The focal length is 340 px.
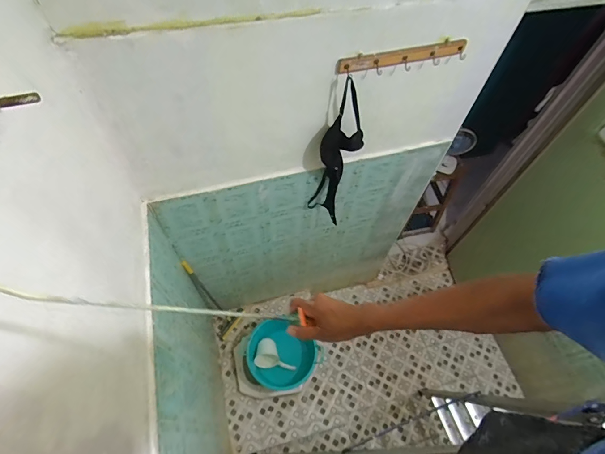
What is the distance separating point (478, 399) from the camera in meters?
1.363

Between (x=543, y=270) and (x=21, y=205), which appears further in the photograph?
(x=21, y=205)

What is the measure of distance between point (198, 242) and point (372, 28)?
1.052m

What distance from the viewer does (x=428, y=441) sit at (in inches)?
85.28

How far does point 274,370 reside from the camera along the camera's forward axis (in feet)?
6.749

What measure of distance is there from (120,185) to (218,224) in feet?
1.521

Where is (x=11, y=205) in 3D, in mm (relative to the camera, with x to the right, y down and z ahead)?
(-421, -31, 486)

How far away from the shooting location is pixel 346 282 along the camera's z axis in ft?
8.392

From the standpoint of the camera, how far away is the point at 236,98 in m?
0.989

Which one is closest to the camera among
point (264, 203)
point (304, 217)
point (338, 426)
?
point (264, 203)

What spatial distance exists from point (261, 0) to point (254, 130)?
376 mm

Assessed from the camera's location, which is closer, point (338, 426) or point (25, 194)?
point (25, 194)

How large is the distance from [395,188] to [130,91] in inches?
45.88

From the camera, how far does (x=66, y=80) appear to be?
788mm

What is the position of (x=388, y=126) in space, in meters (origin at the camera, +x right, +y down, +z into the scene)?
(0.344, -0.406, 1.386)

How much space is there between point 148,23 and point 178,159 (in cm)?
40.7

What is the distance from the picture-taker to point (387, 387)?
7.658 feet

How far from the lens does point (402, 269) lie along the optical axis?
272.3cm

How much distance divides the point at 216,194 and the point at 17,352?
0.891 metres

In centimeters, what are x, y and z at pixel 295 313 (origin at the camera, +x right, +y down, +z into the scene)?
(-1.2, 13.1, 51.9)

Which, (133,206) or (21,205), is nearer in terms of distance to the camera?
(21,205)

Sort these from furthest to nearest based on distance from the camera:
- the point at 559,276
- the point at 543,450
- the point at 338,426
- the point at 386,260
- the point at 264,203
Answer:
the point at 386,260 → the point at 338,426 → the point at 264,203 → the point at 543,450 → the point at 559,276

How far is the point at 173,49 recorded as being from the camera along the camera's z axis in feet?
2.689
